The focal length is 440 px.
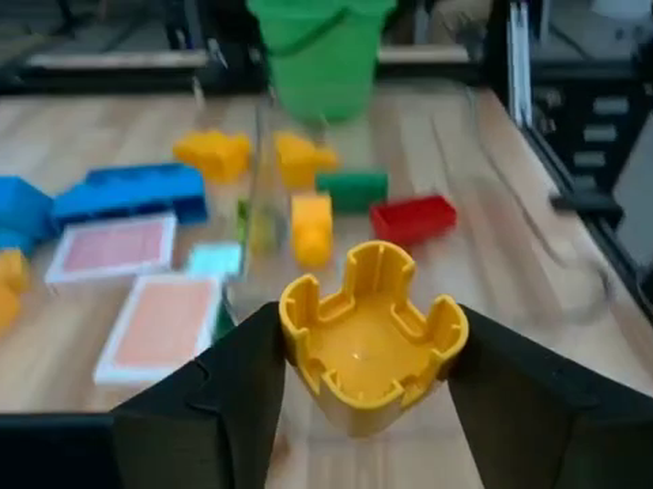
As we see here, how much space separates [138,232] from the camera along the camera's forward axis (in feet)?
1.195

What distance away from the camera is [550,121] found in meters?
0.650

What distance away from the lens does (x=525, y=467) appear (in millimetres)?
68

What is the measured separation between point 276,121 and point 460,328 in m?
0.511

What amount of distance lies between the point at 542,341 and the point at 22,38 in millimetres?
4673

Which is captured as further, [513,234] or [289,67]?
[289,67]

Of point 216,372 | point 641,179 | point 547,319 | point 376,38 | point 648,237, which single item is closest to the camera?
point 216,372

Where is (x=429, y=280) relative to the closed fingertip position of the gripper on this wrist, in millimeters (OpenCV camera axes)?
(69, 8, 231)

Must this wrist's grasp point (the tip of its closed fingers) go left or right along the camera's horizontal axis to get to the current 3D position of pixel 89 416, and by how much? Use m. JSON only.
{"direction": "left", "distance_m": 0.029}

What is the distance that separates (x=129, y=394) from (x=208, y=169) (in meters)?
0.248

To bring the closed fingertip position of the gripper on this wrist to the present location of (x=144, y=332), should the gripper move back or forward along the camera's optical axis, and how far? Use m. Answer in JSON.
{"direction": "forward", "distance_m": 0.176}

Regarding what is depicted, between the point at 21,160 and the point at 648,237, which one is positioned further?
the point at 648,237

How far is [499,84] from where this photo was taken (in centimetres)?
61.0

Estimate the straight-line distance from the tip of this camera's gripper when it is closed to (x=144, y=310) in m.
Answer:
0.233

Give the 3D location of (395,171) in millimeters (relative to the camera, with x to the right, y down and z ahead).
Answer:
(72, -76, 463)

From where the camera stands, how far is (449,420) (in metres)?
0.253

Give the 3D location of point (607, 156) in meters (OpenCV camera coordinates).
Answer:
(0.433, -0.135, 0.674)

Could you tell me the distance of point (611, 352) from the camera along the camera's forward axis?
286 millimetres

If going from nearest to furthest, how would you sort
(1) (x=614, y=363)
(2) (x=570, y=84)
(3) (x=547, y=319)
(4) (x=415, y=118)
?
(1) (x=614, y=363) < (3) (x=547, y=319) < (4) (x=415, y=118) < (2) (x=570, y=84)

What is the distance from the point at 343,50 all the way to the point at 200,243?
0.870 feet

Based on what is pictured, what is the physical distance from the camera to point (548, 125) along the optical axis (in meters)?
0.654

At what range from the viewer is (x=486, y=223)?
1.295 ft

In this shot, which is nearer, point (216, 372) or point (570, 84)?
point (216, 372)

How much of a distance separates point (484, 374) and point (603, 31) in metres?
4.071

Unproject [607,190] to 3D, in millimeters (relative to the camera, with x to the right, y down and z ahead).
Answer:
(458, -88, 712)

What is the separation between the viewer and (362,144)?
509mm

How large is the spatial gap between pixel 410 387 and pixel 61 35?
4.579 metres
